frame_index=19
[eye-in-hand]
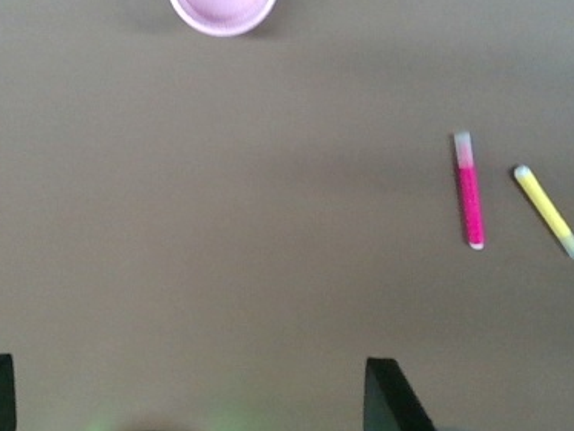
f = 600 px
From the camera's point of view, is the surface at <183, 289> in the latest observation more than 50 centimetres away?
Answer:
Yes.
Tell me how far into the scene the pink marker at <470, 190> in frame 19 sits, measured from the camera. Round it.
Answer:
65 centimetres.
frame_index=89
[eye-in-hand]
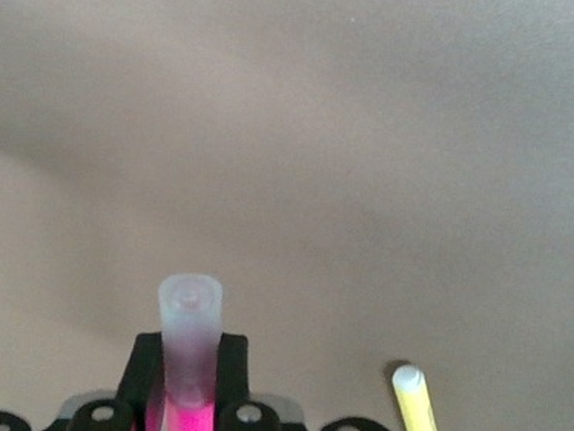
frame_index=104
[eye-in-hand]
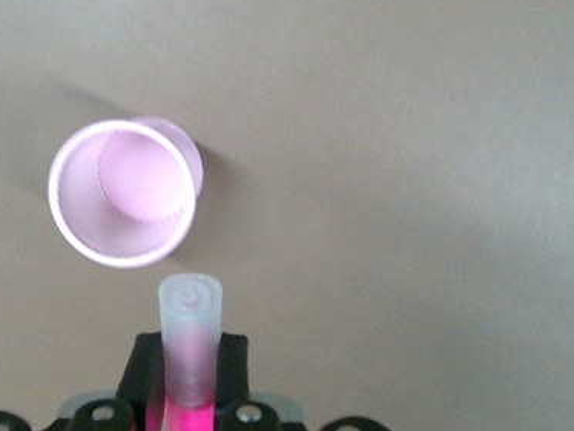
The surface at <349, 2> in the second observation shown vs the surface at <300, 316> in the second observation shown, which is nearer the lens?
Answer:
The surface at <349, 2> in the second observation shown.
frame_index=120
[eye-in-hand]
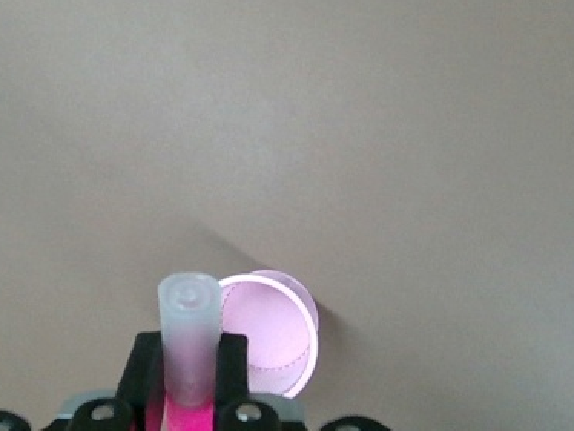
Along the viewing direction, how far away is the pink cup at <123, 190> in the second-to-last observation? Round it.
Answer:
45 centimetres.
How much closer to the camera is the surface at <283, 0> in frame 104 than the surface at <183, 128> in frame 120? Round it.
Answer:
9 centimetres.
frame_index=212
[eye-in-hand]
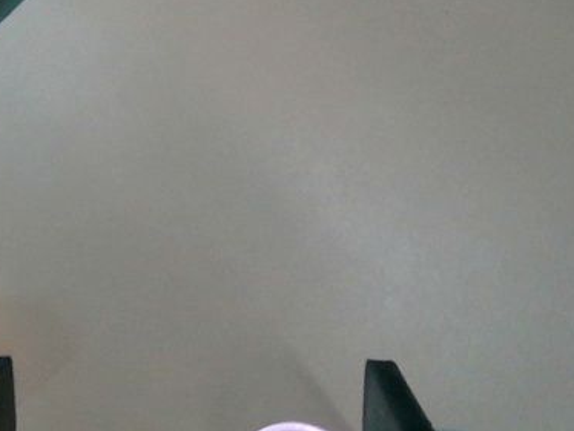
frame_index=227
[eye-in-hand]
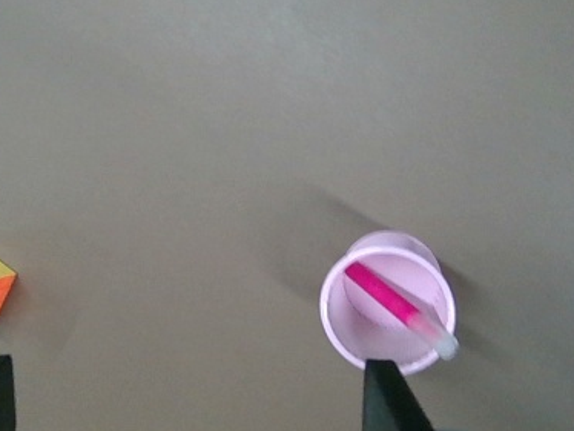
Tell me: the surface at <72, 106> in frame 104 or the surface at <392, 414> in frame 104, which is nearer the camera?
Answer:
The surface at <72, 106> in frame 104.
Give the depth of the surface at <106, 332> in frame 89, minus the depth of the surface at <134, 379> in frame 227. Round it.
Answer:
-28 centimetres.
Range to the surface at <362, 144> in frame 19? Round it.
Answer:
62 centimetres.
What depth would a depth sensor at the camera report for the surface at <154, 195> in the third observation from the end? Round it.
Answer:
51 centimetres.
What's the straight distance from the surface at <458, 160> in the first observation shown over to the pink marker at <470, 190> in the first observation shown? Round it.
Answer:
4 centimetres.
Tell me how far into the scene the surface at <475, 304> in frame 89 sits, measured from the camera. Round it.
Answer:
30 centimetres.
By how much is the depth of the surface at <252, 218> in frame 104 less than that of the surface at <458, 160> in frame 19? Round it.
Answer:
18 centimetres.
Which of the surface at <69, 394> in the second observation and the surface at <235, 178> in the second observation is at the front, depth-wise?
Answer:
The surface at <235, 178> in the second observation.
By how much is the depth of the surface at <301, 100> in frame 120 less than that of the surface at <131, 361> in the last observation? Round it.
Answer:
8 centimetres.
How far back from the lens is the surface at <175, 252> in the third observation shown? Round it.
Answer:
47 centimetres.
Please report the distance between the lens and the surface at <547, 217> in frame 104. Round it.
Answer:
47 centimetres.
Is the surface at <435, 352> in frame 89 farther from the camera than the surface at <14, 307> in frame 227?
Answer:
No.
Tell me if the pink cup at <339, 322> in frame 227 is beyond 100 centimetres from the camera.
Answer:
No.
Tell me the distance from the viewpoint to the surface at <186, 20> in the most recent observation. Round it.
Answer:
53 centimetres.
